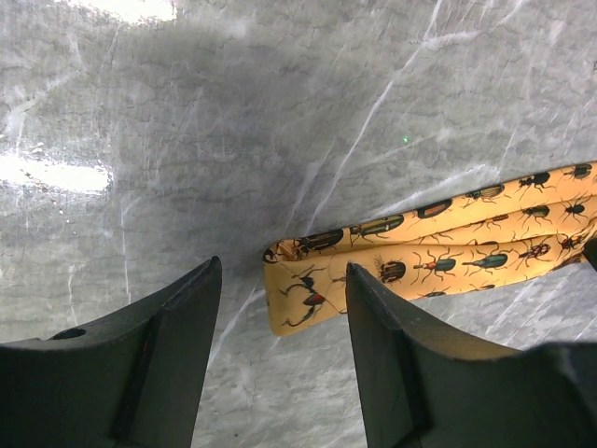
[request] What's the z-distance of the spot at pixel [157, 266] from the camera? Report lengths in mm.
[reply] Somewhere near 165 mm.
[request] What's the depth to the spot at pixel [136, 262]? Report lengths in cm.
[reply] The spot at pixel [136, 262] sits about 16.1 cm away.
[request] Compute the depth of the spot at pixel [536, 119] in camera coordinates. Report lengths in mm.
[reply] Roughly 200 mm.
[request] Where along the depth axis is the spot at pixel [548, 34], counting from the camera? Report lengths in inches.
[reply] The spot at pixel [548, 34] sits about 7.1 in away.
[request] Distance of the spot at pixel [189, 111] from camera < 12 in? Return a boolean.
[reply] True
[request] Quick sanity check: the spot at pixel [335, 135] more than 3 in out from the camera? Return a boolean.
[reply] True
